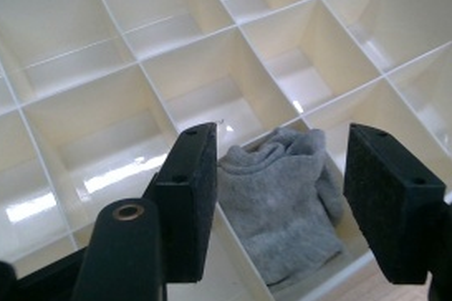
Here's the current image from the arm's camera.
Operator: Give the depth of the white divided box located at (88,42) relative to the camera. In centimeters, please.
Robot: 23.5
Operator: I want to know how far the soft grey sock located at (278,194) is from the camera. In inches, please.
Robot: 6.2
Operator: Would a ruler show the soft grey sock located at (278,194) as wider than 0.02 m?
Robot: Yep
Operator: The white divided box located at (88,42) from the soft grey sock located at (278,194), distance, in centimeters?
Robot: 16.7
